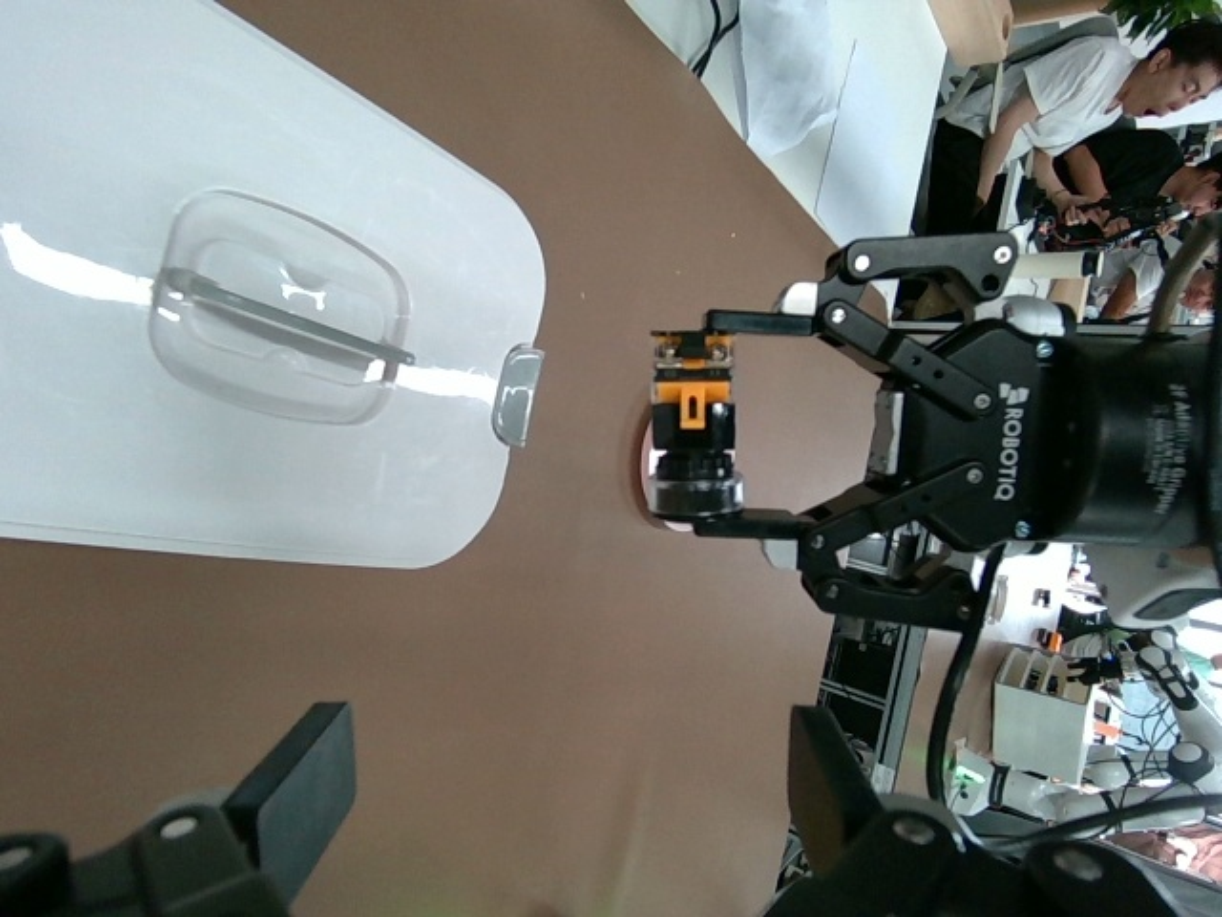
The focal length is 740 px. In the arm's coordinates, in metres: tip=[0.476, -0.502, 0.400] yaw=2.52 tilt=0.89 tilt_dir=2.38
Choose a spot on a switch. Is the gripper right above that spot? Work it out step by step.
Switch: pixel (692, 426)
Where the gripper would land: (146, 546)
Gap right in the image ≈ 0.091 m
Gap up in the image ≈ 0.059 m
Image right, in the arm's axes = (cos(yaw), sin(yaw)) = (cos(2.52), sin(2.52)) = (-0.813, 0.582)
Image up, in the arm's axes = (-sin(yaw), cos(yaw)) = (-0.582, -0.813)
Move = gap right × image right + gap up × image up = 0.091 × (-0.813, 0.582) + 0.059 × (-0.582, -0.813) = (-0.108, 0.005) m
New position = tip + move = (0.476, -0.502) + (-0.108, 0.005) = (0.368, -0.497) m
Length of the move = √((-0.108)² + 0.005²) = 0.108 m
Lined up (within 0.02 m)? 0.108 ≥ 0.02, so no
